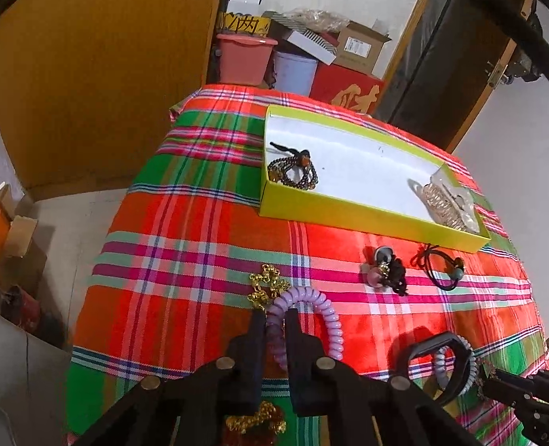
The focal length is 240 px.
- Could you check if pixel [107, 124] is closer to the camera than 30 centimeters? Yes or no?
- no
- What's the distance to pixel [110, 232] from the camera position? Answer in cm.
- Somewhere near 15.0 centimeters.
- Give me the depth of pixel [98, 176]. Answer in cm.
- About 72.4 centimeters.
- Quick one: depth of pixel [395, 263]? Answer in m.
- About 0.172 meters from the camera.
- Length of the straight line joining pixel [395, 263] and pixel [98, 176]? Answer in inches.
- approx 37.6 inches
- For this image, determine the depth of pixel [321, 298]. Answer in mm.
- Depth: 141 millimeters.
